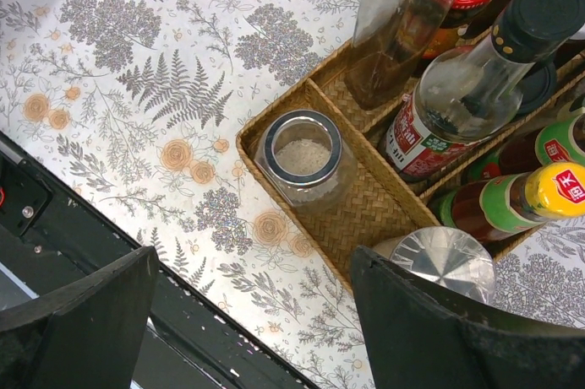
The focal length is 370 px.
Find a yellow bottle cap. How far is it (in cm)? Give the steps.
Location: (562, 185)
Endpoints: (562, 163), (562, 218)
Size in the image = 218 - 163 = 55 px
Physical size ≈ 3.2 cm
Distance from the camera = focal length · physical size / size in the image = 370 · 3.2 / 55 = 21.5 cm
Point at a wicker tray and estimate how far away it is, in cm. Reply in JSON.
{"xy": [383, 211], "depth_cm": 40.1}
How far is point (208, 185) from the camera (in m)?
0.437
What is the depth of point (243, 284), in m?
0.416
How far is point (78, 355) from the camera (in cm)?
8.3
